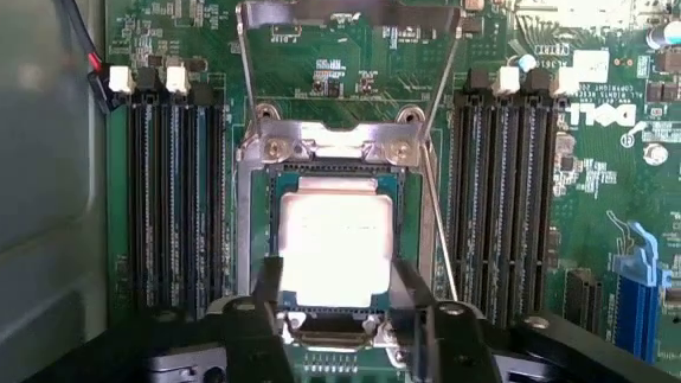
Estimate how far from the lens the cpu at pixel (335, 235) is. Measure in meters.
From where the picture was taken, the cpu at pixel (335, 235) is about 0.177 m away.

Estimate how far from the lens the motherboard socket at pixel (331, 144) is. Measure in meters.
From where the picture was taken, the motherboard socket at pixel (331, 144) is about 0.174 m away.

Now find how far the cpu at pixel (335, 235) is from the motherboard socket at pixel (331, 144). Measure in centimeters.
The straight-line distance between the motherboard socket at pixel (331, 144) and the cpu at pixel (335, 235) is 3.5 cm.

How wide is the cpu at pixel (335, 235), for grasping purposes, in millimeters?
The estimated width of the cpu at pixel (335, 235) is 43 mm.

